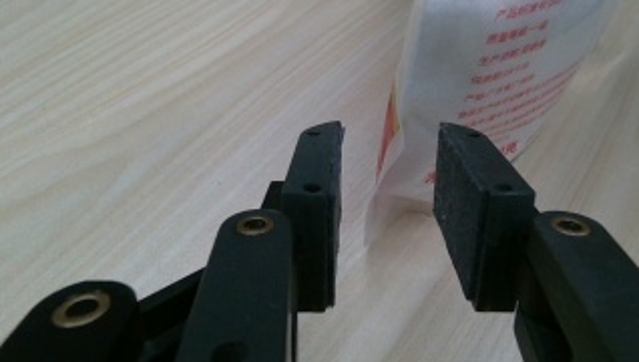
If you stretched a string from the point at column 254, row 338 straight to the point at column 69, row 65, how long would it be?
Roughly 8.7 inches in a straight line.
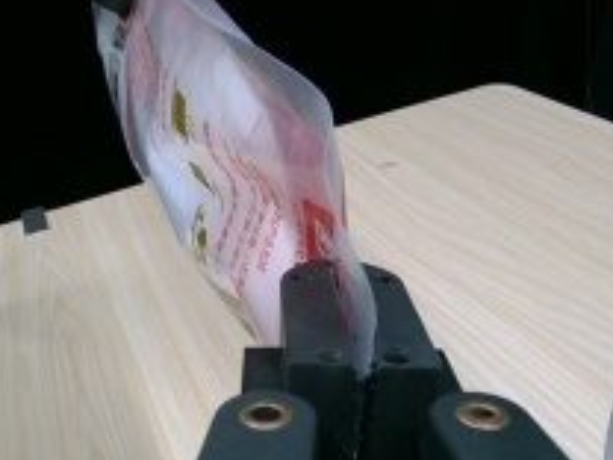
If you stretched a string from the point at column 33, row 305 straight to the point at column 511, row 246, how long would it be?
Roughly 13.8 inches in a straight line.
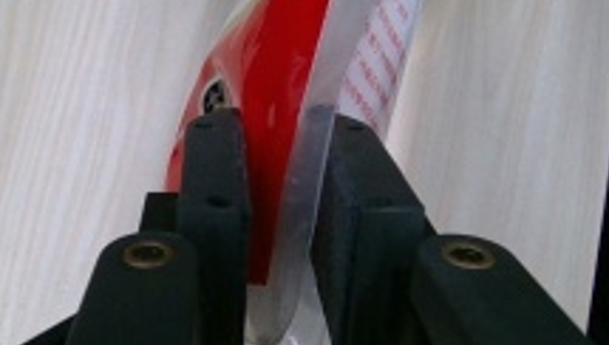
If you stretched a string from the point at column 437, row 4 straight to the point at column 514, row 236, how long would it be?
Roughly 5.3 inches in a straight line.
